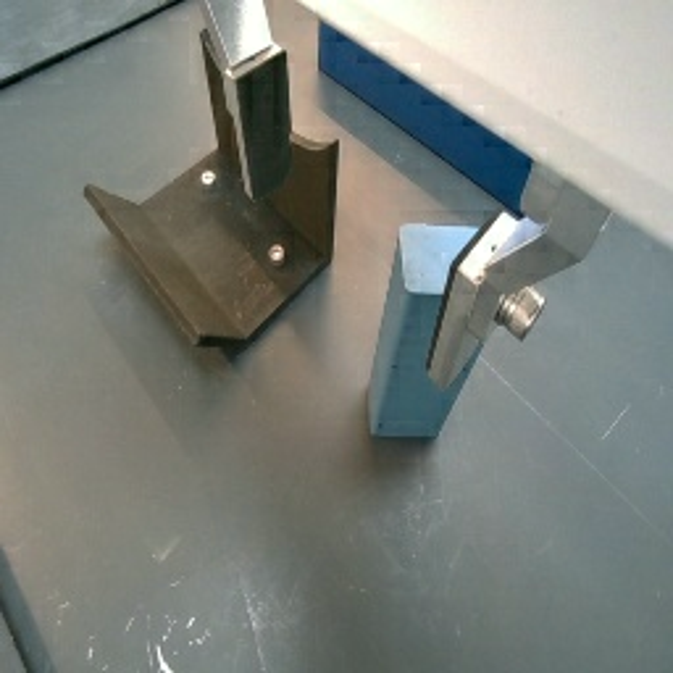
Do you think the surface at (282,251) or the surface at (124,411) is closer to the camera?

Depth-wise, of the surface at (282,251) and the surface at (124,411), the nearer is the surface at (124,411).

Estimate the camera's range to the surface at (445,590).

Looking through the camera, the surface at (445,590) is about 200 mm away.

Measure how far the surface at (350,605) and the surface at (282,251) are from each other.

Straight-line distance, the surface at (350,605) to the surface at (282,251): 162 mm.

quick check: the surface at (498,584) or the surface at (498,290) closer to cam?

For the surface at (498,584) versus the surface at (498,290), closer to the camera is the surface at (498,290).

The surface at (350,605): less than 300 mm from camera? Return a boolean.

true

How far off is the surface at (516,411) from whoever took this picture?

The range from the camera to the surface at (516,411) is 243 mm.

How far apart, point to point, are the surface at (516,411) and the surface at (498,290)?

The vector from the surface at (516,411) to the surface at (498,290) has a length of 163 mm.

